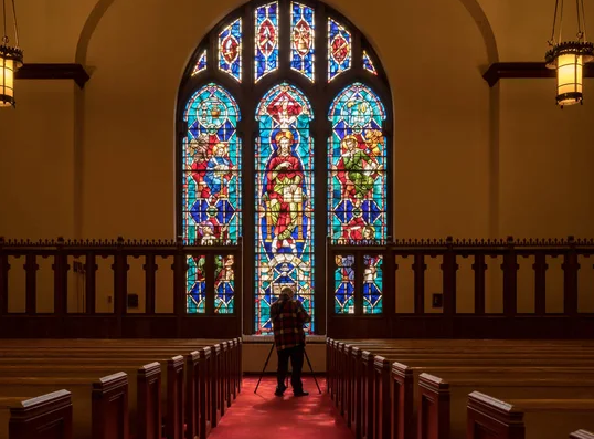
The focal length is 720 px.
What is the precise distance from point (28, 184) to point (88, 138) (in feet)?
4.32

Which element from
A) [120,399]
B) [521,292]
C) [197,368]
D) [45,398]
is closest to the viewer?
[45,398]

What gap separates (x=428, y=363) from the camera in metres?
4.72

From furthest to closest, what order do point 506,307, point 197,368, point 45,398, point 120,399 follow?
1. point 506,307
2. point 197,368
3. point 120,399
4. point 45,398

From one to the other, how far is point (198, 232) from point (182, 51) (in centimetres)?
327

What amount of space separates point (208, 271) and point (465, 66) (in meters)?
6.30

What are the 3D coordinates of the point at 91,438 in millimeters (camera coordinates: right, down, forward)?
(-933, 991, 3250)

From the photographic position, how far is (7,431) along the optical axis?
2.73 metres

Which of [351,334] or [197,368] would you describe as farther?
[351,334]

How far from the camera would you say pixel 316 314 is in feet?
42.3

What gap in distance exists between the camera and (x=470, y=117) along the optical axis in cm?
1269

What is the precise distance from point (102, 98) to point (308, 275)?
485 cm

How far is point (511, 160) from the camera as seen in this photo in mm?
12200

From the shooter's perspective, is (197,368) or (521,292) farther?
(521,292)

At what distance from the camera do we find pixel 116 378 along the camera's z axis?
3405 millimetres

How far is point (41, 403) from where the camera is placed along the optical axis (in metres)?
2.51

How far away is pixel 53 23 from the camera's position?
12.3 meters

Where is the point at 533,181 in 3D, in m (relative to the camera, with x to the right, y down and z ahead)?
(3.98, -0.63, 12.17)

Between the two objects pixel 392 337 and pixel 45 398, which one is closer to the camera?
pixel 45 398

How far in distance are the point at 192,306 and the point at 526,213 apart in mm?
5981

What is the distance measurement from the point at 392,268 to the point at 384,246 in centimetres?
34

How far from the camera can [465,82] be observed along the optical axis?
12730 millimetres

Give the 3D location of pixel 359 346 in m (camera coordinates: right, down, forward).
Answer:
(0.58, 1.18, 6.68)
